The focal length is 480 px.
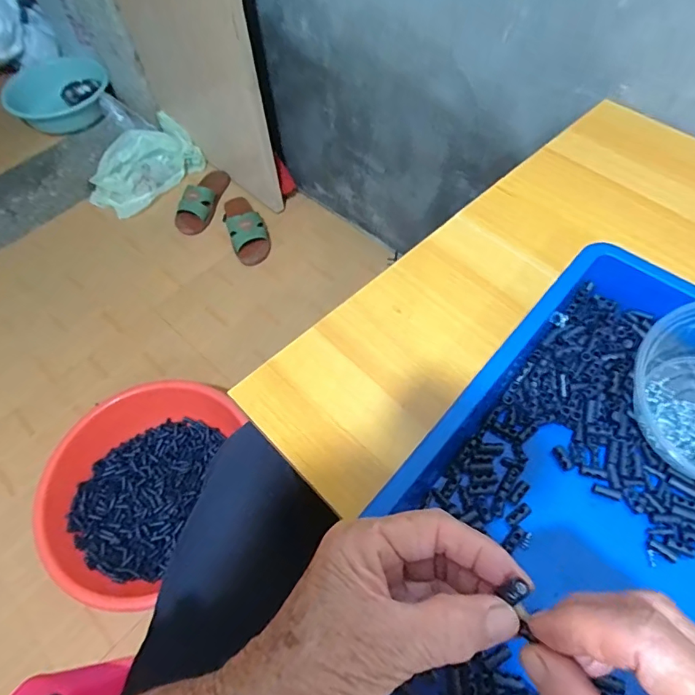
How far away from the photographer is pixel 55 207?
1.33m

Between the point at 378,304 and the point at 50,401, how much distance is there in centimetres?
80.3

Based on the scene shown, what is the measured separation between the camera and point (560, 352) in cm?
38.0

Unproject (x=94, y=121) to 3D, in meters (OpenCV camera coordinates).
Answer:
(-0.742, -0.663, 1.404)

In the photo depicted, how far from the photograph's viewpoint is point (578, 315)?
1.281ft

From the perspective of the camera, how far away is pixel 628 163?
21.98 inches

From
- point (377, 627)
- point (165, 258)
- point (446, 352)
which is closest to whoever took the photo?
point (377, 627)

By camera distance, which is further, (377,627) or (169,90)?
(169,90)

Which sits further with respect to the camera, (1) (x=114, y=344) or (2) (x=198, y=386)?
(1) (x=114, y=344)

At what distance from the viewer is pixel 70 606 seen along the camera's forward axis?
810mm

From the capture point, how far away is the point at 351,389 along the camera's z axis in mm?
402

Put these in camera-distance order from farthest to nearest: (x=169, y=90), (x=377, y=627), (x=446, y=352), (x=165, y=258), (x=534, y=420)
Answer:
(x=169, y=90)
(x=165, y=258)
(x=446, y=352)
(x=534, y=420)
(x=377, y=627)

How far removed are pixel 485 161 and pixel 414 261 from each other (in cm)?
43.4

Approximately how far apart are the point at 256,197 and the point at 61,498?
81.3 cm

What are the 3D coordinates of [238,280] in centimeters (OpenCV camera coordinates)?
(-25.7, -15.7, 112.9)

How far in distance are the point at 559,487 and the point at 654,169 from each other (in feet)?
1.39

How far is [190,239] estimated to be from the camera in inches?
46.43

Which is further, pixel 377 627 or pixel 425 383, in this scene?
pixel 425 383

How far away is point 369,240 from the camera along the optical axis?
47.77 inches

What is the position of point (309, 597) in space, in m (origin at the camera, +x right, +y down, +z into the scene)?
(-0.016, 0.106, 0.203)

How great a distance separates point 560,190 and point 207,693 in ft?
1.78

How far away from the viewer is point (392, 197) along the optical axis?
103.1 cm

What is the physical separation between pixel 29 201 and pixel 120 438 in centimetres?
80.7
